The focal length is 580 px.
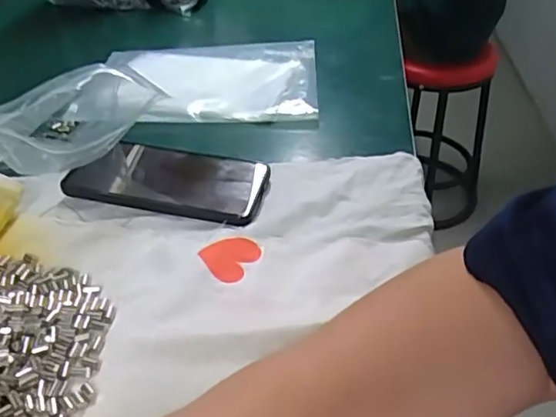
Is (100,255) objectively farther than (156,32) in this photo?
No

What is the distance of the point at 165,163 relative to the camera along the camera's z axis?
504 millimetres

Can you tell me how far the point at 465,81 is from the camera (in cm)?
138.4

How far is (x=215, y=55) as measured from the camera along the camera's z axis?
2.303ft

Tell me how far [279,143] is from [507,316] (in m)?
0.32

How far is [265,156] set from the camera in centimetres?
54.8

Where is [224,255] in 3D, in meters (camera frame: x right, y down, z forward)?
(-0.038, 0.033, 0.415)

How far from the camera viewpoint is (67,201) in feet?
1.55

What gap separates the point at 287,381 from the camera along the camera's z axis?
0.24 metres

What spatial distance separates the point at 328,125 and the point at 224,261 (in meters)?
0.22

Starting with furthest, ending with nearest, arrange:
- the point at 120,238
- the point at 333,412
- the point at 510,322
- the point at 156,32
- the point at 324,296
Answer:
1. the point at 156,32
2. the point at 120,238
3. the point at 324,296
4. the point at 510,322
5. the point at 333,412

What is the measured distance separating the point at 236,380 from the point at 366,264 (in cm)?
18.5

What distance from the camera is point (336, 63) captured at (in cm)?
71.6

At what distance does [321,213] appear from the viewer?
0.46m

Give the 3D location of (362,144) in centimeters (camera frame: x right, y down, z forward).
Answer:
(8.0, -6.1, 55.1)

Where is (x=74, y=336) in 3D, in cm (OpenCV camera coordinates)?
(-12.8, 8.0, 36.2)

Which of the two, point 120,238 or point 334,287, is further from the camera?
point 120,238

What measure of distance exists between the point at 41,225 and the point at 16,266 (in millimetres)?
48

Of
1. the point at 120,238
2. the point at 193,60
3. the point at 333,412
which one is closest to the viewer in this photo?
the point at 333,412

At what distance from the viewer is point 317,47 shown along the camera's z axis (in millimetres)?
725

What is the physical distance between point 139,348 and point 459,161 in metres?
1.64

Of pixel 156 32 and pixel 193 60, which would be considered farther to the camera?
pixel 156 32

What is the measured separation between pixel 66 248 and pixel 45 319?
74 mm
